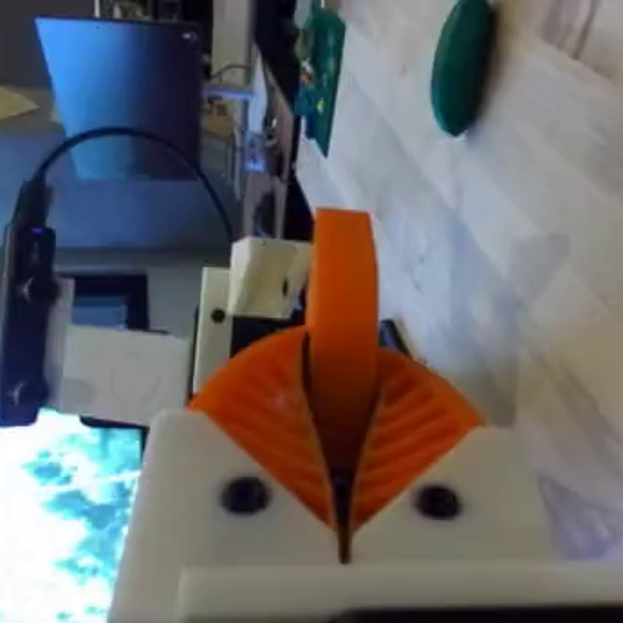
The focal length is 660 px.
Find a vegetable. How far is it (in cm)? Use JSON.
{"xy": [463, 64], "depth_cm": 42.5}
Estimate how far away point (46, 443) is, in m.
2.647
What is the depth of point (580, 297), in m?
0.350
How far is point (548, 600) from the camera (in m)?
0.104
